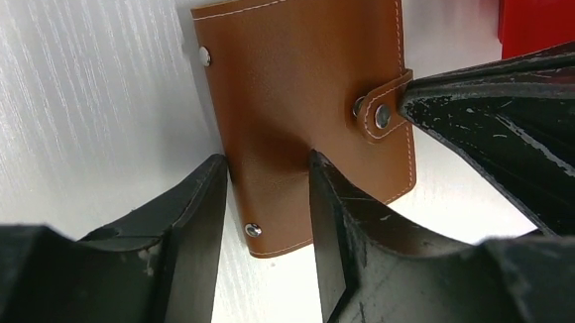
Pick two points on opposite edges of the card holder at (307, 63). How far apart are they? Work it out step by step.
Actual size ≈ 7.2 cm
Edge pixels: (220, 135), (400, 90)
Apparent size = √((400 - 220)² + (135 - 90)²) = 186 px
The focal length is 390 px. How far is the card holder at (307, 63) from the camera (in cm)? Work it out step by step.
Depth = focal length × actual size / apparent size = 390 × 7.2 / 186 = 15.1 cm
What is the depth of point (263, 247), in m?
0.159
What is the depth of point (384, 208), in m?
0.091
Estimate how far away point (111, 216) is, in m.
0.141
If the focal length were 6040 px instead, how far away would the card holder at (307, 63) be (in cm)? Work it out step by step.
Depth = focal length × actual size / apparent size = 6040 × 7.2 / 186 = 233.8 cm
